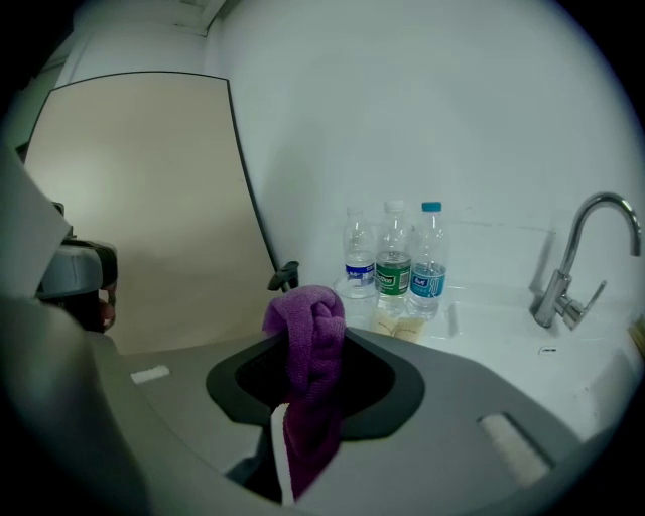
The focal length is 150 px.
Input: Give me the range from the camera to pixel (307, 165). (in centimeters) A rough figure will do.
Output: Approximately 39 centimeters.
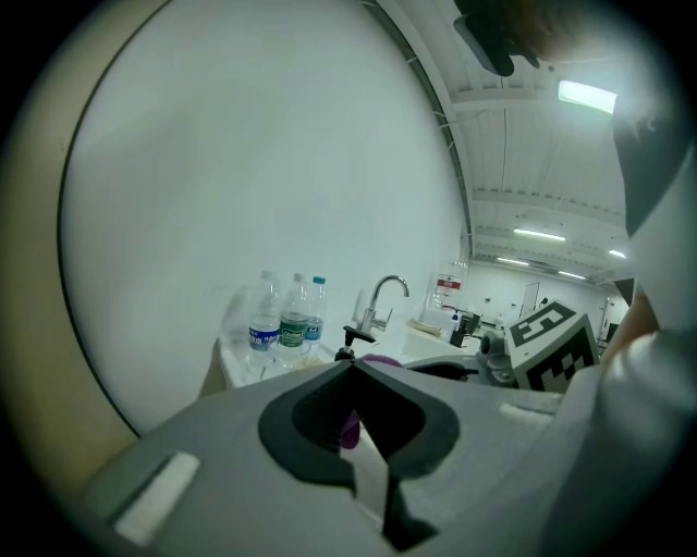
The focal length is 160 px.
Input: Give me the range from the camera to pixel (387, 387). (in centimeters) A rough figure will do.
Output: Approximately 7 centimeters.
